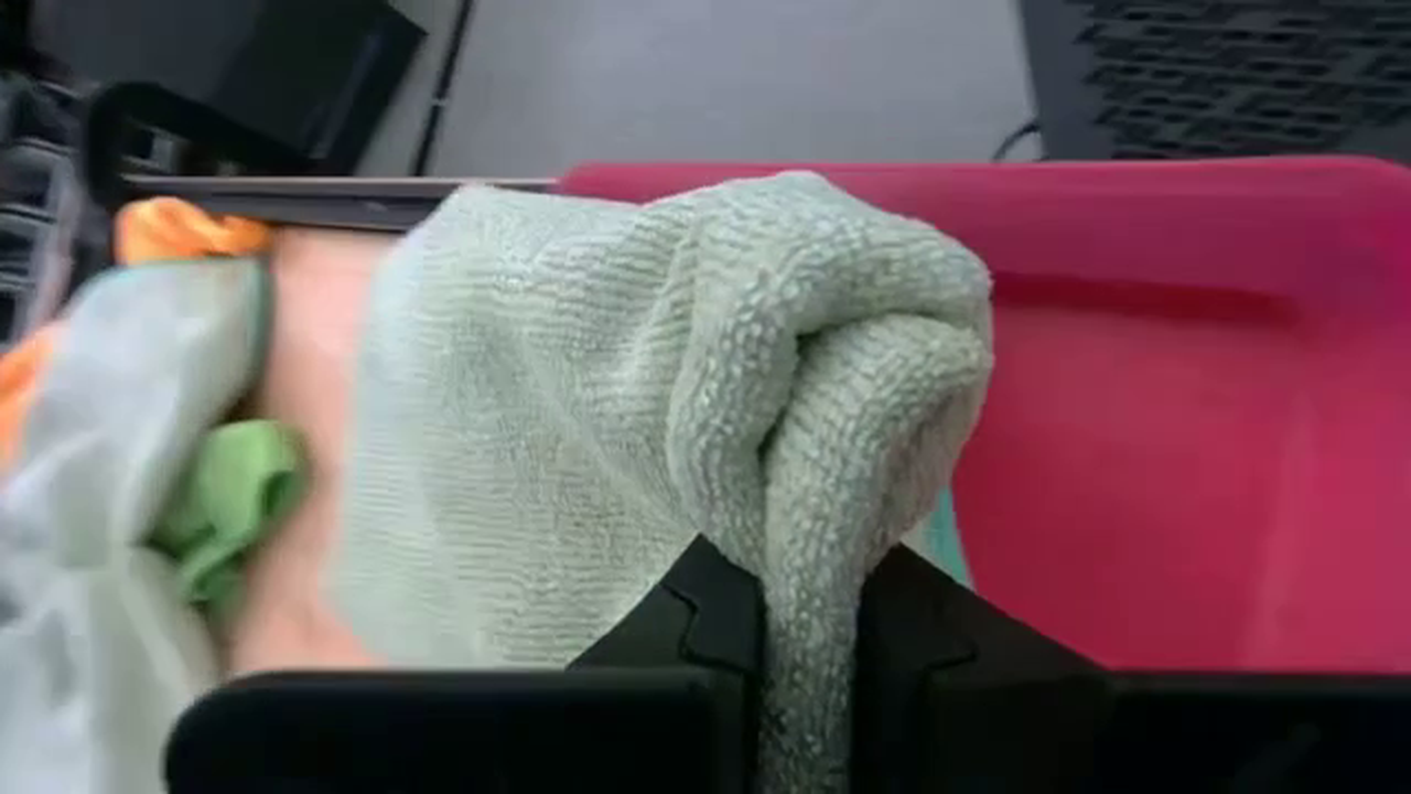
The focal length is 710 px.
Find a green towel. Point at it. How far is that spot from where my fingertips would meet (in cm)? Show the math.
Where the fingertips would meet: pixel (776, 523), depth ~ 10.9 cm
Green towel: pixel (243, 484), depth ~ 34.4 cm
Ahead = object depth - fingertip depth = 34.4 - 10.9 = 23.5 cm
Right of the fingertips ~ -23.6 cm
Down from the fingertips ~ 2.1 cm
Straight-line distance = sqrt(ahead**2 + right**2 + down**2) = sqrt(23.5**2 + (-23.6)**2 + 2.1**2) = 33.4 cm
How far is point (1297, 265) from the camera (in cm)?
13.2
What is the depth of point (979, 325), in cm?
8.2
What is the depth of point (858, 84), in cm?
119.1
